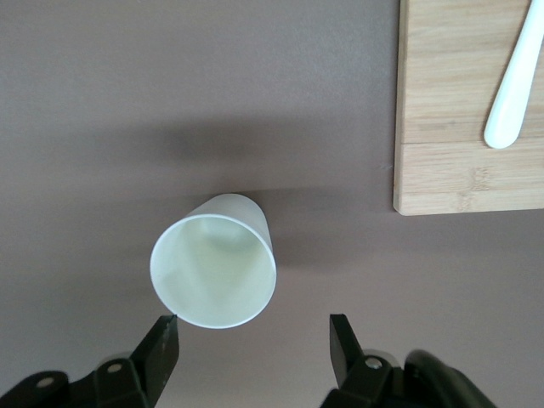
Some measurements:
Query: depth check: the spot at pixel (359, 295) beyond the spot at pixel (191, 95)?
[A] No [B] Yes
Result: [B] Yes
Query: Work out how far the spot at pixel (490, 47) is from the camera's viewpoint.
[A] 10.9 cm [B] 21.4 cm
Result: [B] 21.4 cm
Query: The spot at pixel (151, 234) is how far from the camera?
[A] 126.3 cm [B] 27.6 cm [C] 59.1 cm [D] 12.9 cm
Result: [B] 27.6 cm
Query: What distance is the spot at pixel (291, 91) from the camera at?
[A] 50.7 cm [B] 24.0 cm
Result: [B] 24.0 cm
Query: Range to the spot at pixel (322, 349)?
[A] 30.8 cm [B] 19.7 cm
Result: [A] 30.8 cm
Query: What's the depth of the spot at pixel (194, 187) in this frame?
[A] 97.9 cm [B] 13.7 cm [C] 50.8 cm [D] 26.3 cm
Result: [D] 26.3 cm
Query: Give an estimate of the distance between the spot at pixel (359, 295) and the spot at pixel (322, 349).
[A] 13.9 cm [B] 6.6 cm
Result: [B] 6.6 cm
